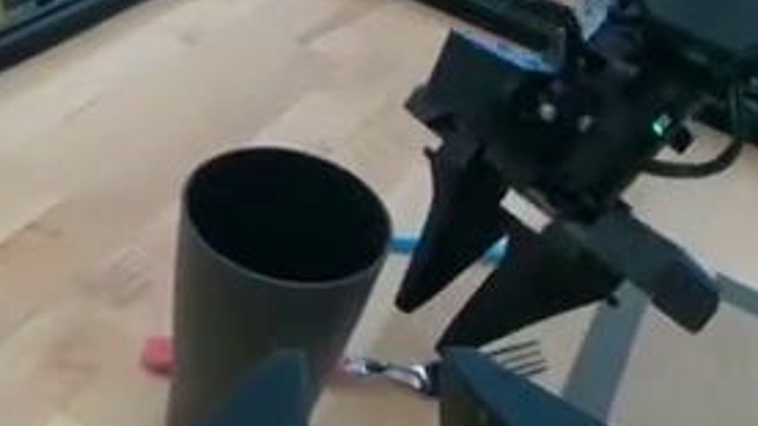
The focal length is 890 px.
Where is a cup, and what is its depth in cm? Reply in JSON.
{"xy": [286, 226], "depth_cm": 34.9}
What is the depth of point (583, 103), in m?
0.366
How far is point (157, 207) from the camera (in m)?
0.509
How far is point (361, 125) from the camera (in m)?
0.616
